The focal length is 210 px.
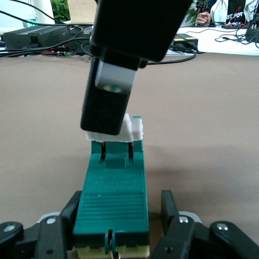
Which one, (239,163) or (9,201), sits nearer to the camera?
(9,201)

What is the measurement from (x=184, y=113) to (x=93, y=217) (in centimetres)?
20.5

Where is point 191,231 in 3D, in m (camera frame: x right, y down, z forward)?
(0.031, 0.051, 0.102)

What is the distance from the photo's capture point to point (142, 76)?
426 millimetres

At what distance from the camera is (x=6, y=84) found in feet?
1.355

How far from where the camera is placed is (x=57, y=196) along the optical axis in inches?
6.95

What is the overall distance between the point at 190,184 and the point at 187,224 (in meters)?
0.075

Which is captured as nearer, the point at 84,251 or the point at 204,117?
the point at 84,251

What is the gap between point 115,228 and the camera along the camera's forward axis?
4.64 inches

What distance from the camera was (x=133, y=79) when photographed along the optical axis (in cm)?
12.4

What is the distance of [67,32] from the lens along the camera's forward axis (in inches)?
24.81

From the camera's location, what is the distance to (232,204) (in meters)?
0.159

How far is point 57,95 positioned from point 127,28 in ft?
0.936

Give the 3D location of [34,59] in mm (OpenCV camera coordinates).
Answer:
(-251, -185, 568)

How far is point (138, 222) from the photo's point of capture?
0.120m

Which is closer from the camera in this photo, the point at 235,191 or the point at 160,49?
the point at 160,49

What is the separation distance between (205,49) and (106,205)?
0.646m
